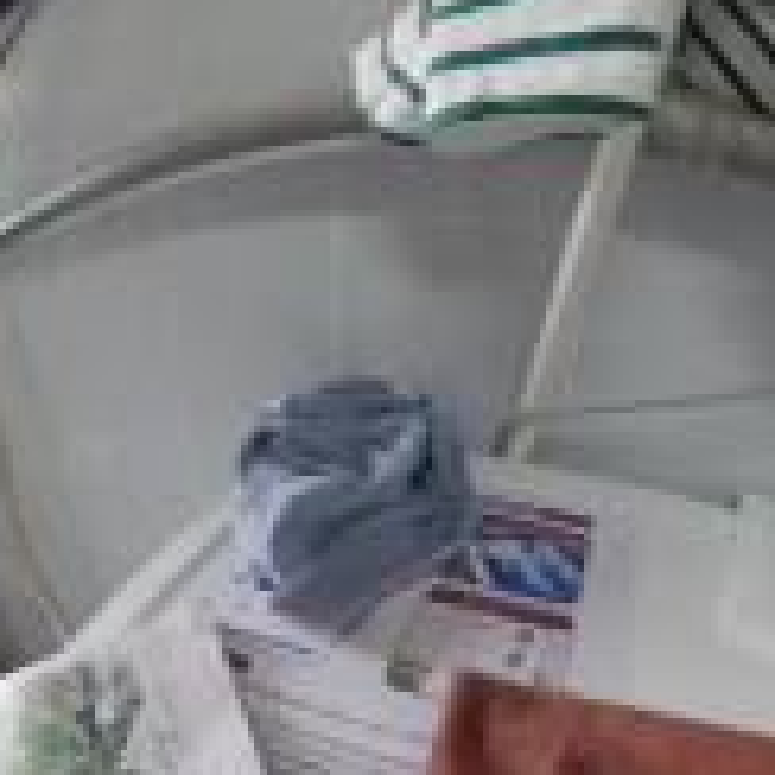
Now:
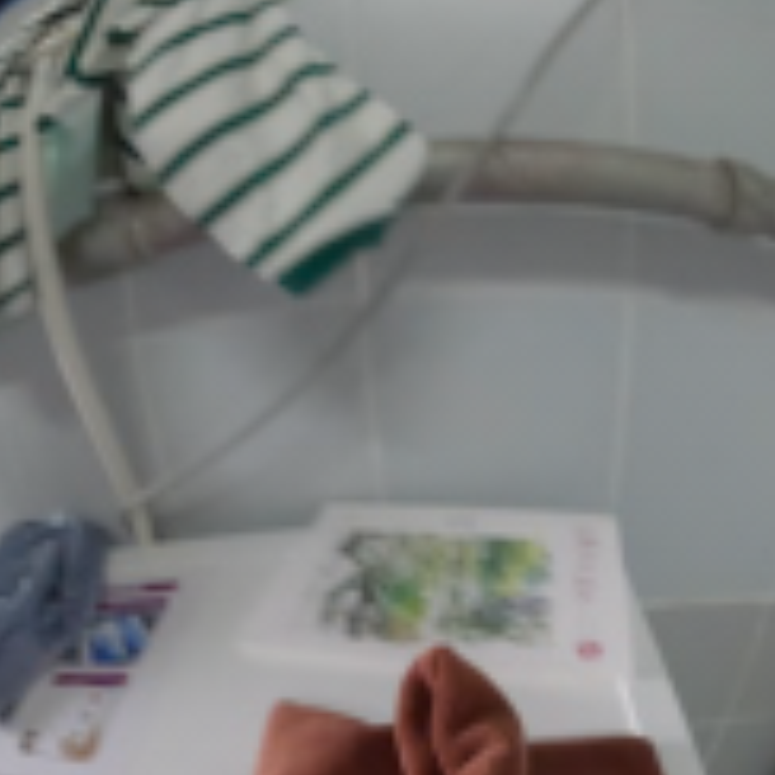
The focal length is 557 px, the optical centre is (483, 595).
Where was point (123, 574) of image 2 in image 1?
[501, 489]
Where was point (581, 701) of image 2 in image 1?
out of view
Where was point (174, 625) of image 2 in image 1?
[614, 572]
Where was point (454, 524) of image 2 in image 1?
out of view
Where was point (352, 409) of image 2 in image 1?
out of view
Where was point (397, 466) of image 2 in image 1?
out of view
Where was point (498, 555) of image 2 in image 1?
out of view
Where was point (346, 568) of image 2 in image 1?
out of view
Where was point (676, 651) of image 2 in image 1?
out of view
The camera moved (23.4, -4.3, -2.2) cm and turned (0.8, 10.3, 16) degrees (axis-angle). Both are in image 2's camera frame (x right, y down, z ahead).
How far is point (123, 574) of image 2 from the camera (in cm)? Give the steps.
Same point in image 1: (501, 489)
Lens distortion: too large to triangulate
Estimated depth ~ 40.8 cm
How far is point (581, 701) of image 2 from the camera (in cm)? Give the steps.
Same point in image 1: out of view, so can't triangulate
Estimated depth ~ 29.4 cm
